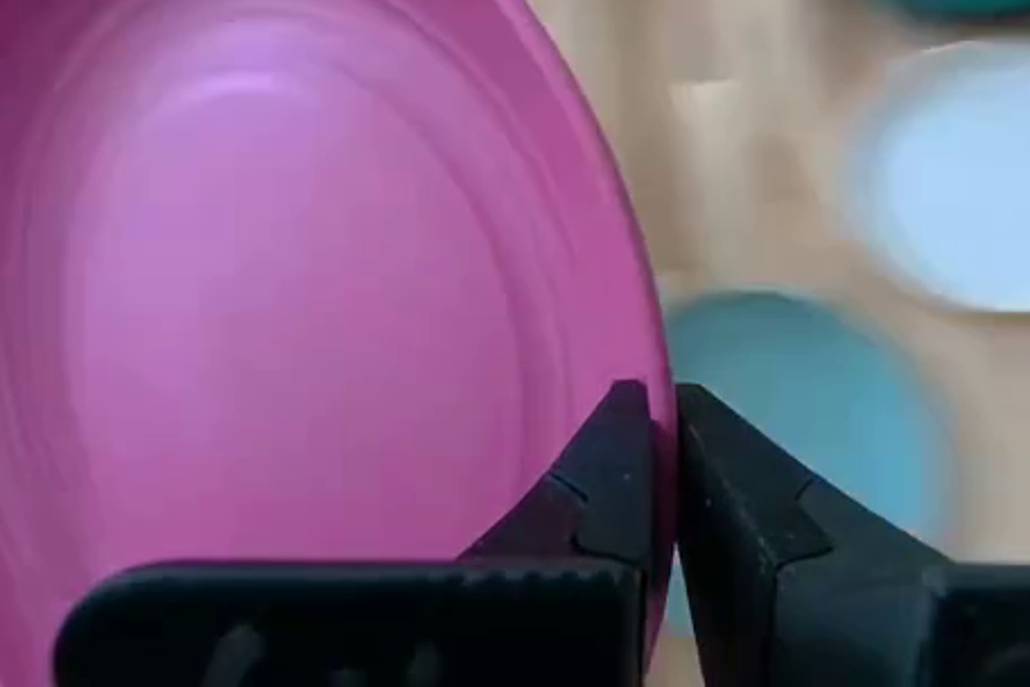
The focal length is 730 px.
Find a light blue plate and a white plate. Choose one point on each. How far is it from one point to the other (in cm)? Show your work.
Light blue plate: pixel (825, 387), depth: about 41.0 cm
White plate: pixel (1019, 193), depth: about 43.1 cm
Gap across the image: about 16.6 cm
Depth gap = 43.1 - 41.0 = 2.1 cm
Distance = sqrt(gap across the image^2 + depth gap^2) = sqrt(16.6^2 + 2.1^2) = 16.7 cm
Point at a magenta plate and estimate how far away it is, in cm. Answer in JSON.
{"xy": [267, 319], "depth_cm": 15.3}
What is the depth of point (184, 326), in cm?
15.9
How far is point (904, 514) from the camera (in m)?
0.374
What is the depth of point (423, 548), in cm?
14.4
